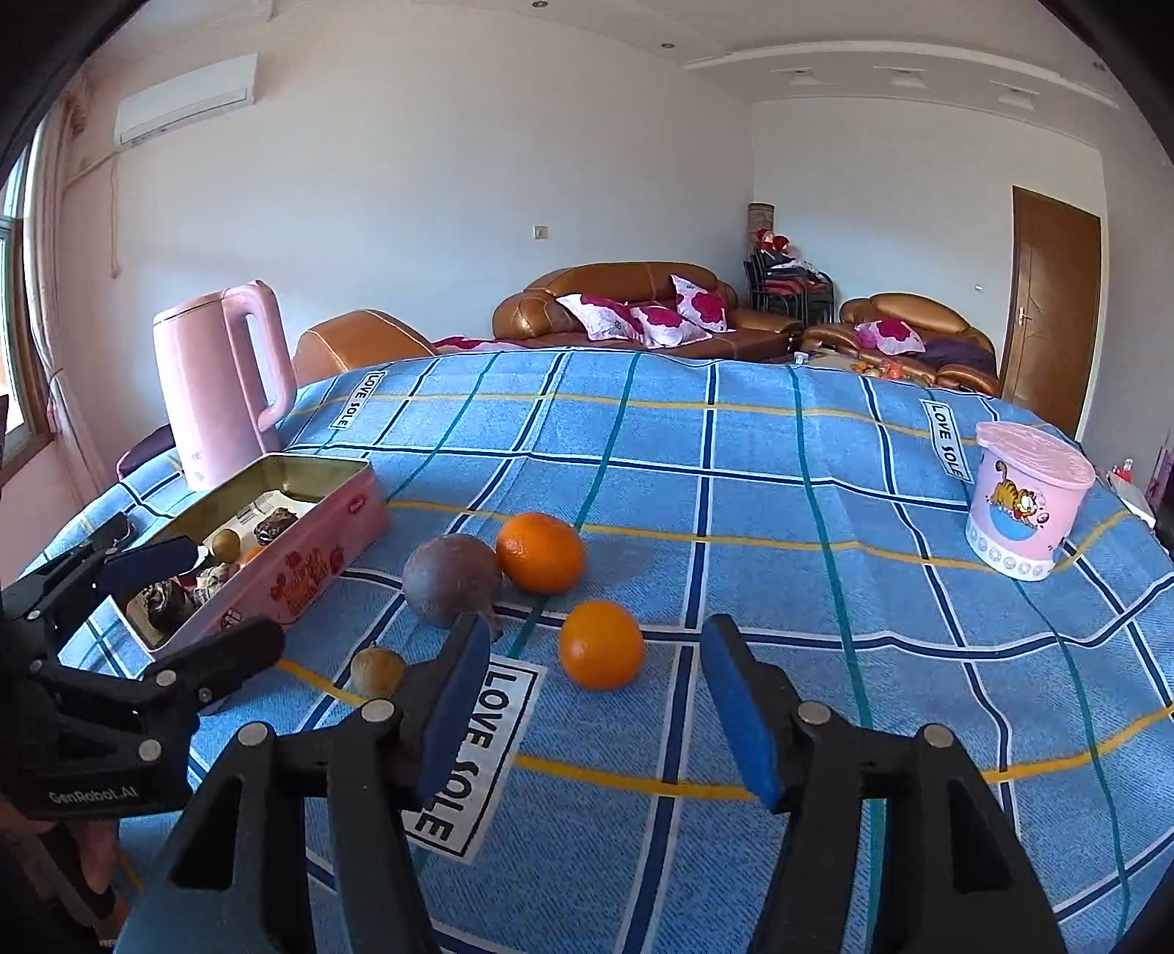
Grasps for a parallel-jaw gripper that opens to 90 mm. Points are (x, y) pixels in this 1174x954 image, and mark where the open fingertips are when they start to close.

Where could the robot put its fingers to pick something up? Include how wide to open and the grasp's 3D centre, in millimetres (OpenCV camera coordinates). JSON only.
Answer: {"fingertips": [[535, 661], [665, 652]], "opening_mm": 56, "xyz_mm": [3, 65, 186]}

